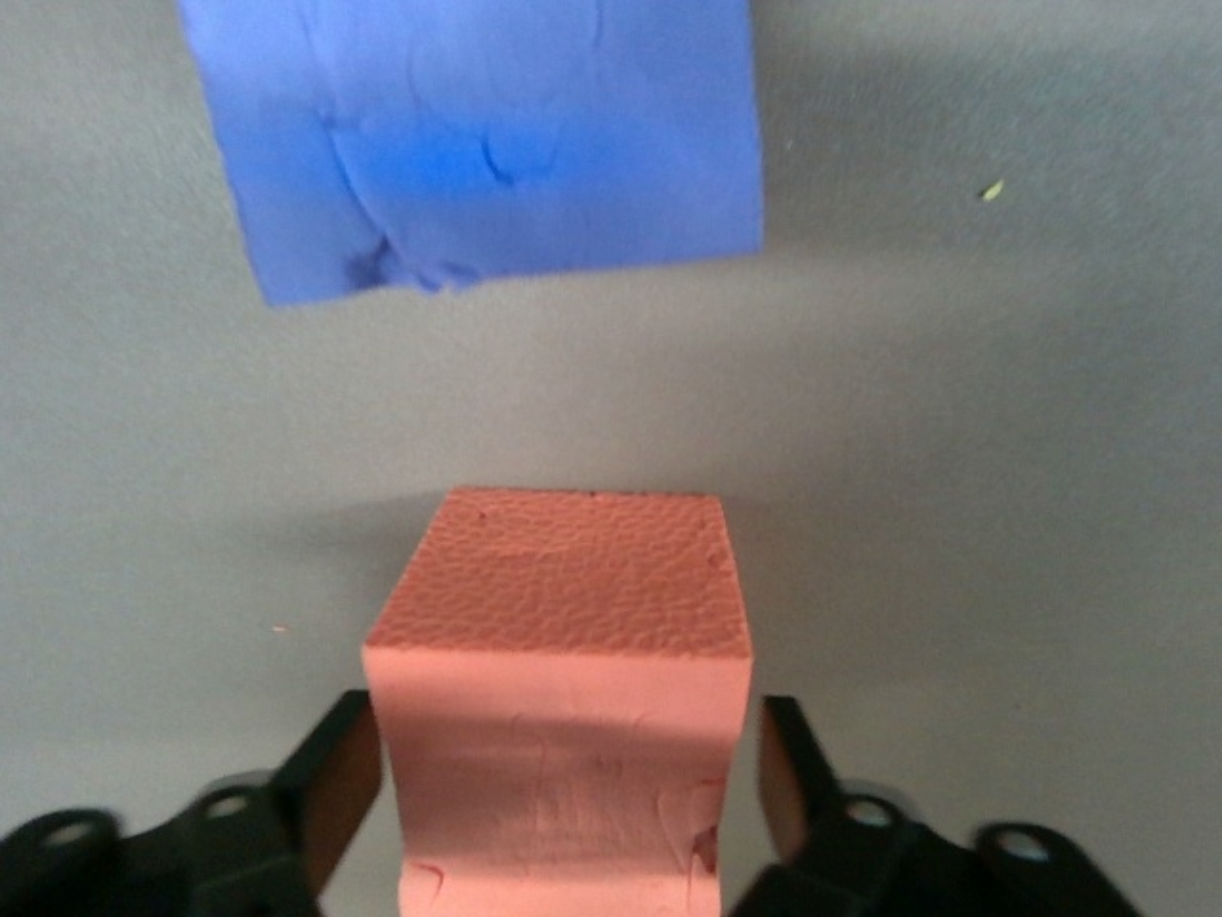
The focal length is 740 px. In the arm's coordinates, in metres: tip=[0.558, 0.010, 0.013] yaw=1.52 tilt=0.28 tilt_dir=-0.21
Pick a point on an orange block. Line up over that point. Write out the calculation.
Orange block: pixel (558, 648)
Spot straight below the gripper: (570, 746)
Offset right in the image ≈ 0.004 m
Offset up in the image ≈ 0.051 m
Image right, in the arm's axes = (cos(yaw), sin(yaw)) = (cos(1.52), sin(1.52)) = (0.051, 0.999)
Image up, in the arm's axes = (-sin(yaw), cos(yaw)) = (-0.999, 0.051)
Move = offset right × image right + offset up × image up = 0.004 × (0.051, 0.999) + 0.051 × (-0.999, 0.051) = (-0.051, 0.007) m
Target = tip + move = (0.558, 0.010) + (-0.051, 0.007) = (0.507, 0.017) m
Length of the move = √((-0.051)² + 0.007²) = 0.051 m
Lined up already (within 0.02 m)? 0.051 ≥ 0.02, so no
